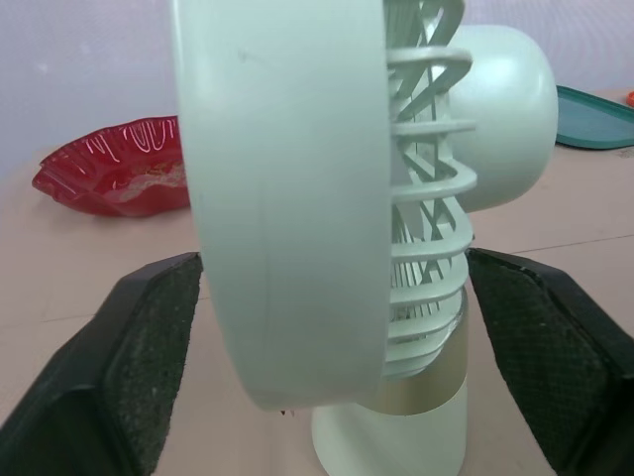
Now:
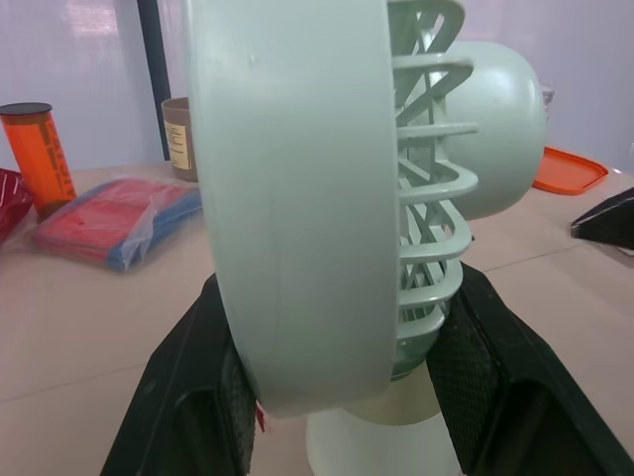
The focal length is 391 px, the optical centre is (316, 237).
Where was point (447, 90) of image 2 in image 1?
on the gripper
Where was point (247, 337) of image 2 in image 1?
moved
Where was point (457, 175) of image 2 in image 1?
on the gripper
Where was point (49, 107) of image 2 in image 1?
hidden
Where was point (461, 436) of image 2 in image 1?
on the gripper
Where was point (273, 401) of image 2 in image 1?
on the gripper
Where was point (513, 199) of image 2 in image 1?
moved
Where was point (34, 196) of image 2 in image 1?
hidden
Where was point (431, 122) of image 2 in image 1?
moved
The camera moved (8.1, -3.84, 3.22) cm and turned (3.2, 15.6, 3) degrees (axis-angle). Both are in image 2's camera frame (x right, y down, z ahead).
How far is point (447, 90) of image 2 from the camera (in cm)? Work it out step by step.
Same point in image 1: it moves with the camera, so can't triangulate
Estimated depth ≈ 7.0 cm
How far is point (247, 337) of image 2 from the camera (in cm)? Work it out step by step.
Same point in image 1: it moved, so can't triangulate
Estimated depth ≈ 6.0 cm
